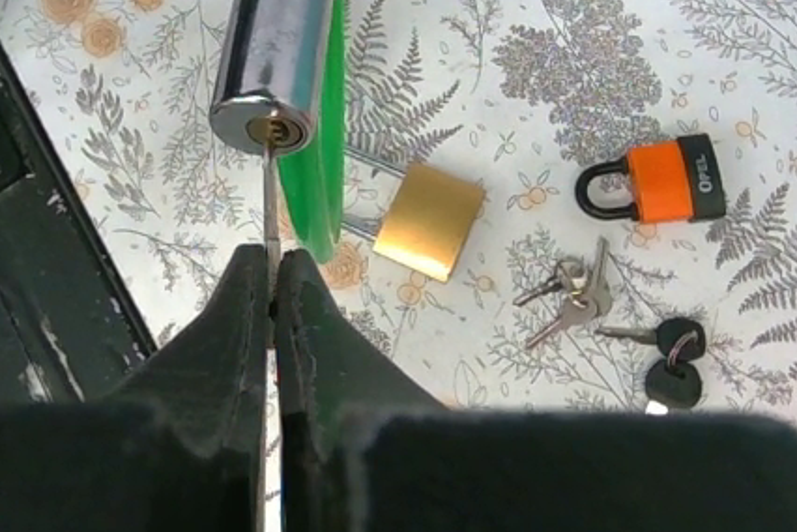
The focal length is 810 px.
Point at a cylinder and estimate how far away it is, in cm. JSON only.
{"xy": [275, 38], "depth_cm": 16.3}
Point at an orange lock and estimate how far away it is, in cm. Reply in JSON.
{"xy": [672, 169], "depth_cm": 42.9}
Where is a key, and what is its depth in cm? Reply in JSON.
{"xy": [672, 381], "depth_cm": 41.1}
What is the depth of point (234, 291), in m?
0.12
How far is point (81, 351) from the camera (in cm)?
47.5
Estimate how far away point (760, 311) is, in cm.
42.4
